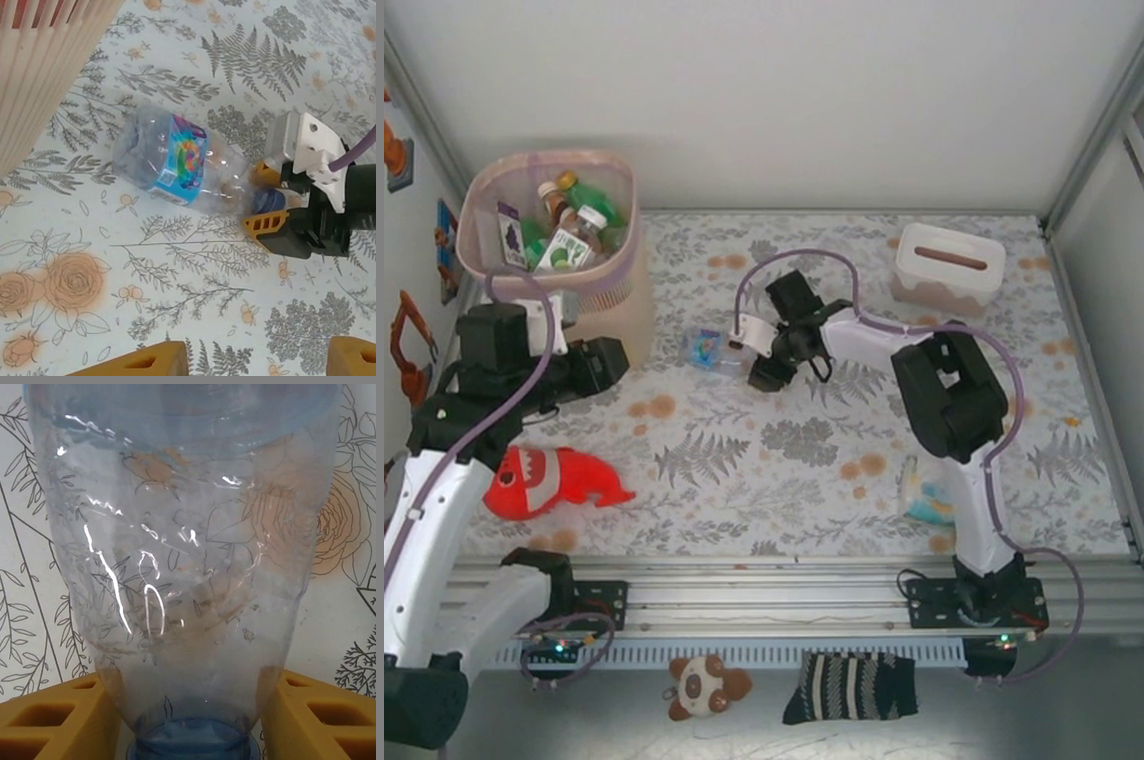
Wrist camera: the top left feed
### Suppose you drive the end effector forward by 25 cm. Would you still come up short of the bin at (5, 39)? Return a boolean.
false

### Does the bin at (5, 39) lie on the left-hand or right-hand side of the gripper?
Left for the bin at (5, 39).

